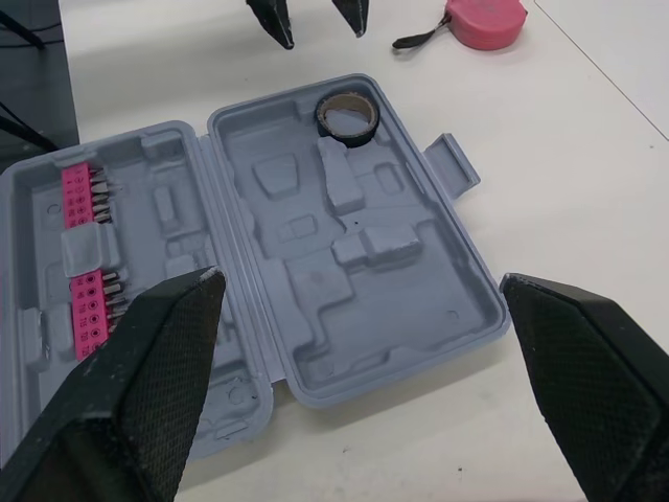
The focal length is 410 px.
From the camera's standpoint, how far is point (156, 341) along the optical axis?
0.064 metres

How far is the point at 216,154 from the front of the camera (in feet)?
0.846

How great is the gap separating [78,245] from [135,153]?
0.240 feet

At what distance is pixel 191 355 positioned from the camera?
0.078 meters

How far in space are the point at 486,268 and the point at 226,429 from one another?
15.5 cm

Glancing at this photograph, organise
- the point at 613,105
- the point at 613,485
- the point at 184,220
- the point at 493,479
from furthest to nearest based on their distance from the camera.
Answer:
the point at 613,105, the point at 184,220, the point at 493,479, the point at 613,485

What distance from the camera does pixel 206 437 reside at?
182 mm

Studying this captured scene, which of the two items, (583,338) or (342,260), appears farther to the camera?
(342,260)

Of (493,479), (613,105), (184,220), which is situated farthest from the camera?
(613,105)

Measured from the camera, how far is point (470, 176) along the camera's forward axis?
232mm

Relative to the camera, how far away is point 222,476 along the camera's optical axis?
7.63 inches

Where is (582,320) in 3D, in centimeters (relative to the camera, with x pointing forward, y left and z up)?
(7.1, -4.3, -1.2)

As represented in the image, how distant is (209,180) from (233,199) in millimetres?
19

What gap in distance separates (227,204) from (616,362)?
0.215 meters

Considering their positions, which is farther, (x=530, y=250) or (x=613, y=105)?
(x=613, y=105)

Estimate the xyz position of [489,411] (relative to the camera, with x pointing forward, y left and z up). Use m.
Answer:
(0.209, -0.079, -0.082)

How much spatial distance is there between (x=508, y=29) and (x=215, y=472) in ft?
1.175

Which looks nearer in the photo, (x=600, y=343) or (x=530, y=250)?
(x=600, y=343)

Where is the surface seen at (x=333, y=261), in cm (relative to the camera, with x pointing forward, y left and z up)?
(23.5, 0.1, -0.5)

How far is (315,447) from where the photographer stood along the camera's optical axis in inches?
7.90

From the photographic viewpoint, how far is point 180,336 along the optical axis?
7.3 cm

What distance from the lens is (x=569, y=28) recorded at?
35.3 centimetres

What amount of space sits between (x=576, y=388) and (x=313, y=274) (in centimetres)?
16.9
